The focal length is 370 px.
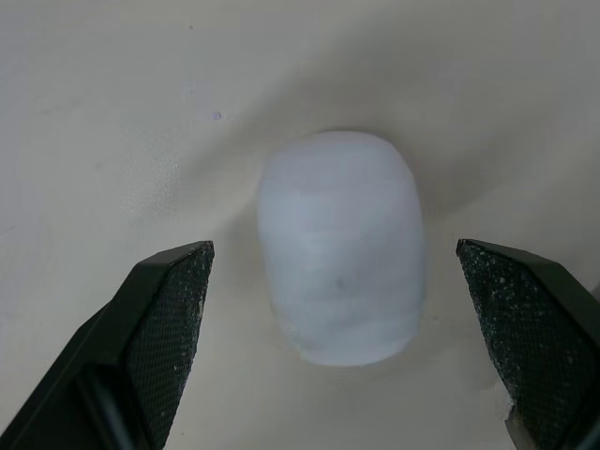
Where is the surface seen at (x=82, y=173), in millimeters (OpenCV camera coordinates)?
(-68, -16, 112)

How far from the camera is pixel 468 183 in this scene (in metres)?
0.11

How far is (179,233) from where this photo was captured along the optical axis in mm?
114

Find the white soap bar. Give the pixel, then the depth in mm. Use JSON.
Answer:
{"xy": [341, 238], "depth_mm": 80}

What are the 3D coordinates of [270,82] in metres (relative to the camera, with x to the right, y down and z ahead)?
(-0.009, -0.040, 0.103)

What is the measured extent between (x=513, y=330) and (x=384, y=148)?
49 mm

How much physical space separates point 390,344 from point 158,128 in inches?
3.44

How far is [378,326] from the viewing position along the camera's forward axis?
0.278 feet

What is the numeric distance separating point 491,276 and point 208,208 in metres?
0.08

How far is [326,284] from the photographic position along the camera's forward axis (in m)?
0.08

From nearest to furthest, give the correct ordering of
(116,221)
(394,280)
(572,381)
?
(572,381) < (394,280) < (116,221)

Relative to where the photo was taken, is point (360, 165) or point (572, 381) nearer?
point (572, 381)

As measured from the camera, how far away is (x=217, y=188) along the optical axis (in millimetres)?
111

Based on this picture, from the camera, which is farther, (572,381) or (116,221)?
(116,221)

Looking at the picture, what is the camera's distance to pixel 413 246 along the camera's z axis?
0.285 feet

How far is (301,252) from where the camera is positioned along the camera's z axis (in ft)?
0.27

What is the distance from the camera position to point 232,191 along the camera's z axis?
0.364 feet

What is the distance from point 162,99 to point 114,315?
68mm
